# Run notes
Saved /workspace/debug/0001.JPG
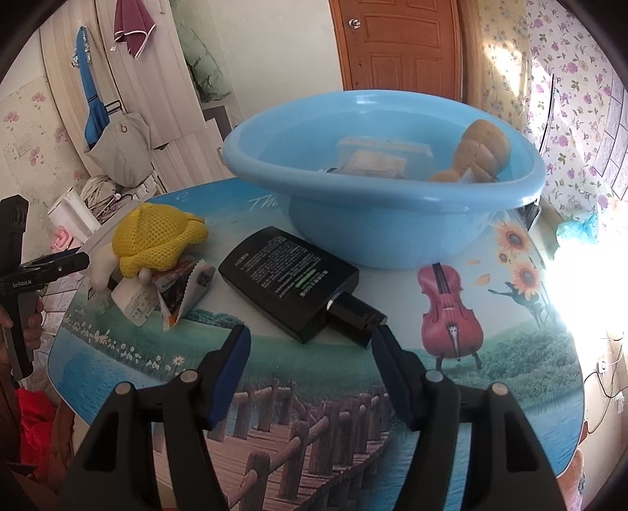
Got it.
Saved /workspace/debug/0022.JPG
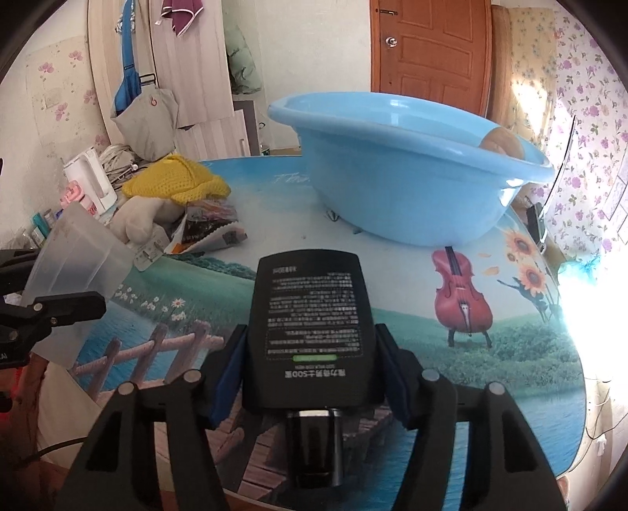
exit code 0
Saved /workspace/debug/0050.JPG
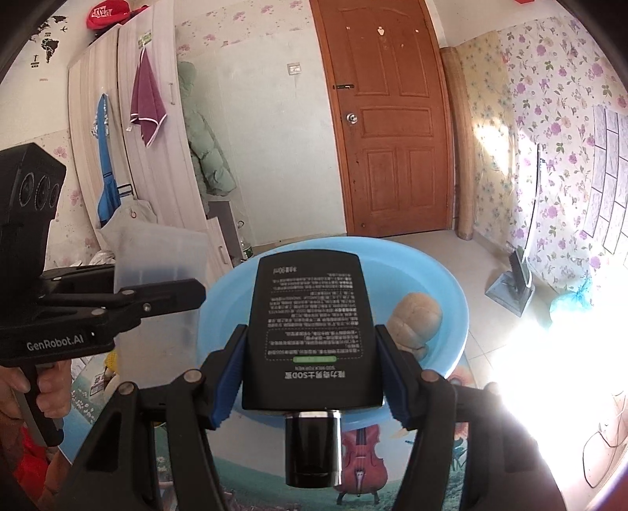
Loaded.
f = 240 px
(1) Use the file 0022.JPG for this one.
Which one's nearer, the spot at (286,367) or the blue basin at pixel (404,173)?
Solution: the spot at (286,367)
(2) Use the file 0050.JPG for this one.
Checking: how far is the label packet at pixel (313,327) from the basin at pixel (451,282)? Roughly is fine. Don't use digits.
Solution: six inches
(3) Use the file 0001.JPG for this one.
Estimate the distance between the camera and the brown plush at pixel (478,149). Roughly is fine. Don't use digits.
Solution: five inches
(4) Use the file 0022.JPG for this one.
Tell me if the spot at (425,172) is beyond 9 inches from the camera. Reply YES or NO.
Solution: NO
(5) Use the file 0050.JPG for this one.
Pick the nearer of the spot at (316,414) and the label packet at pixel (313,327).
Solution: the spot at (316,414)
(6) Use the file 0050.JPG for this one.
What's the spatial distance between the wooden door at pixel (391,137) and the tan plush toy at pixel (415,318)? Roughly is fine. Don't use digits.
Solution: sixty-two inches
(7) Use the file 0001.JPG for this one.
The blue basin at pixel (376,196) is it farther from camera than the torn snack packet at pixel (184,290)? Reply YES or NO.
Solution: NO
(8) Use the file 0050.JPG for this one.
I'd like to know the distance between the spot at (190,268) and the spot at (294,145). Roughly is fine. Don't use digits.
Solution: fifty-nine inches
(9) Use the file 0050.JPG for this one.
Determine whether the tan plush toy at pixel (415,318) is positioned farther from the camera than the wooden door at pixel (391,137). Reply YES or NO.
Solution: NO
